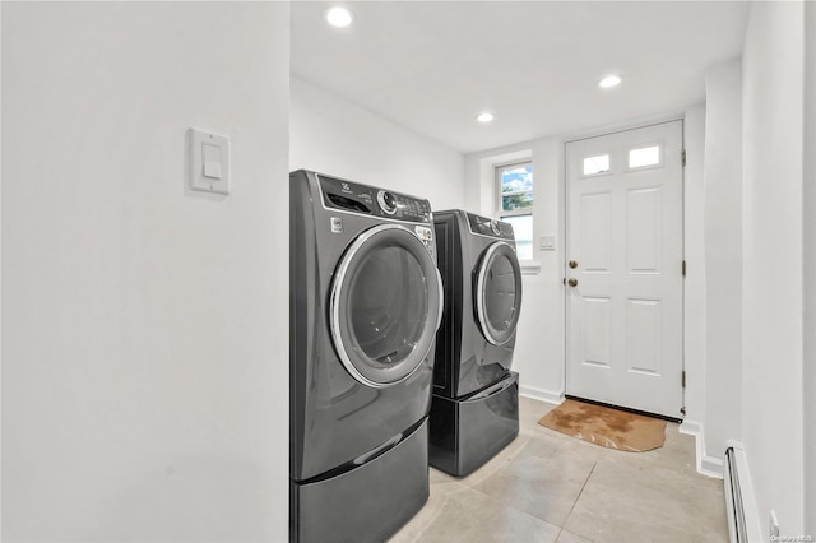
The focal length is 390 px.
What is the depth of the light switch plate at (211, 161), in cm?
74.3
